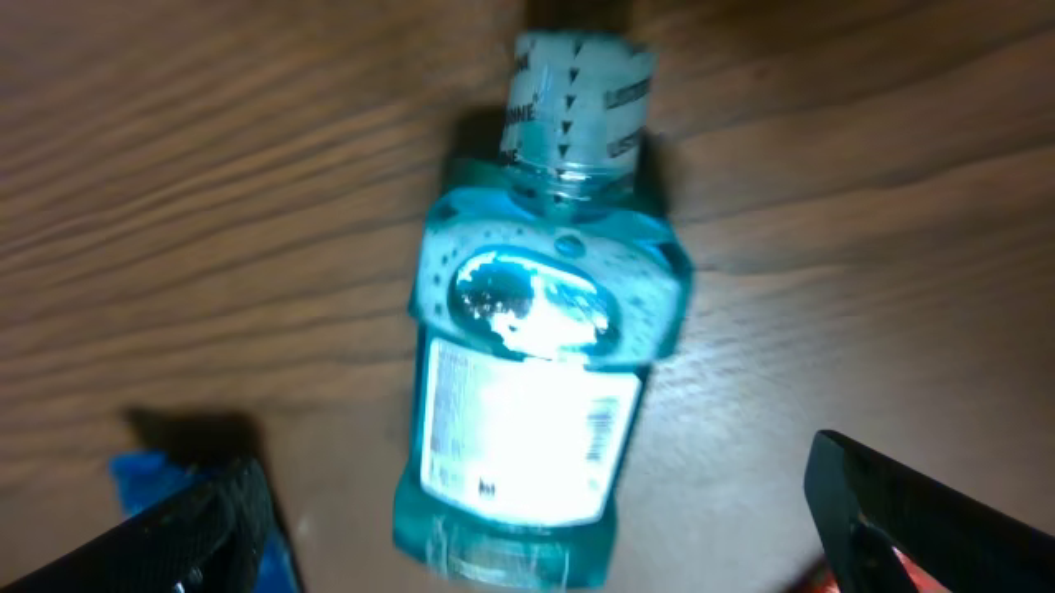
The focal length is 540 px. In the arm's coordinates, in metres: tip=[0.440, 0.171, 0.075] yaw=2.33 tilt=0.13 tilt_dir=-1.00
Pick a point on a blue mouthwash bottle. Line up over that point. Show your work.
Blue mouthwash bottle: at (551, 295)
Where the gripper would land: (544, 368)
Error right in the picture ~ 0.001 m
Error up in the picture ~ 0.020 m
Picture right, in the arm's axes = (cos(yaw), sin(yaw)) = (cos(2.33), sin(2.33)) = (-0.688, 0.725)
Picture up, in the arm's axes = (-sin(yaw), cos(yaw)) = (-0.725, -0.688)
Move = error right * picture right + error up * picture up = 0.001 * (-0.688, 0.725) + 0.020 * (-0.725, -0.688) = (-0.015, -0.013) m
Goal = tip + move = (0.440, 0.171) + (-0.015, -0.013) = (0.425, 0.158) m
Distance to move = sqrt((-0.015)**2 + (-0.013)**2) = 0.01985 m
Lined up already (within 0.02 m)? 0.01985 < 0.02, so yes
